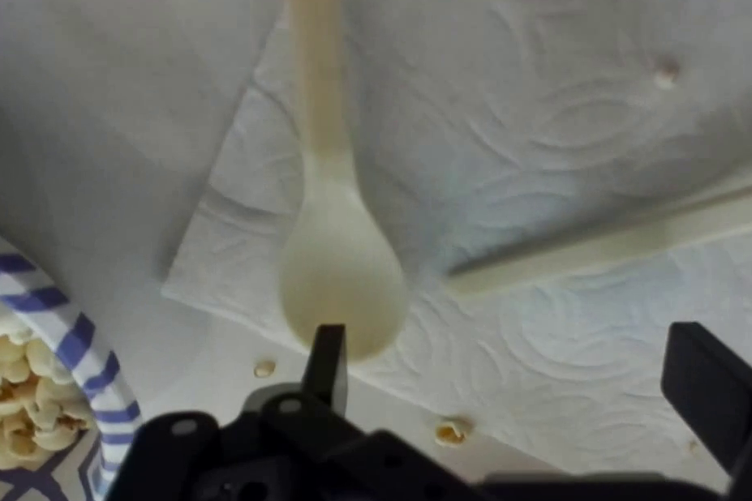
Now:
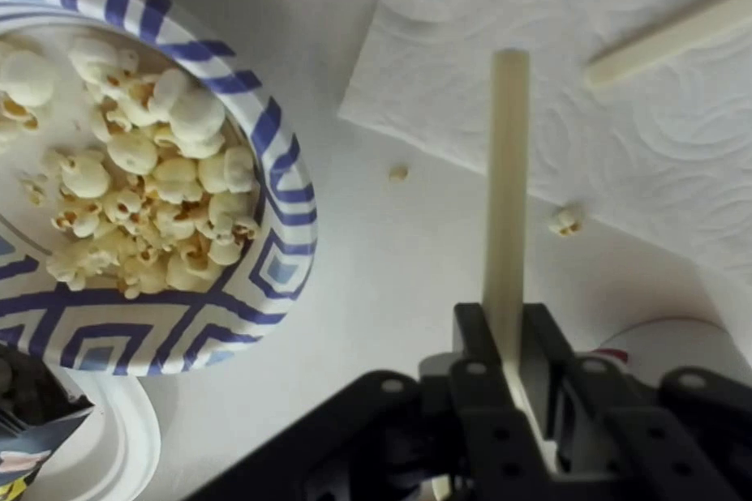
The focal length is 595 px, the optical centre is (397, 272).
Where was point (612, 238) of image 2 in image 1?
[491, 444]
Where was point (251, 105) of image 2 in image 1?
[52, 326]
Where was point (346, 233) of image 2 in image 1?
hidden
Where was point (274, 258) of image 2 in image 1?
[98, 465]
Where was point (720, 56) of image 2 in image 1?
[598, 286]
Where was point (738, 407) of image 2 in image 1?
on the gripper
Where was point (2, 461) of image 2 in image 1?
out of view
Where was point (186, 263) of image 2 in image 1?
[8, 443]
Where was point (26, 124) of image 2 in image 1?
out of view
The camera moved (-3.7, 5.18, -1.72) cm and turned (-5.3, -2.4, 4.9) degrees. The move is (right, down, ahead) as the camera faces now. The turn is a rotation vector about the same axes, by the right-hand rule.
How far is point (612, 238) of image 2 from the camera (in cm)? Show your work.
In image 1: (491, 444)
Lens distortion: small
With the camera's turn undone = (491, 444) rotated by (5.3, 2.4, -4.9) degrees = (526, 377)
Disparity in y = 377 - 238 = 139 px
Pixels from centre = 377 - 272 = 105 px
Depth = (focal length · move down - pixels from centre · move ahead) / disparity = (595 · 5.18 - 105 · (-1.72)) / 139 = (3082.1 - (-180.6)) / 139 = 3262.7 / 139 = 23.5 cm
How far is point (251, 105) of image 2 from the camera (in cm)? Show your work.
In image 1: (52, 326)
Lens distortion: small
With the camera's turn undone = (52, 326) rotated by (5.3, 2.4, -4.9) degrees = (90, 298)
Disparity in y = 298 - 105 = 193 px
Pixels from centre = 298 - 272 = 26 px
Depth = (focal length · move down - pixels from centre · move ahead) / disparity = (595 · 5.18 - 26 · (-1.72)) / 193 = (3082.1 - (-44.72)) / 193 = 3126.82 / 193 = 16.2 cm
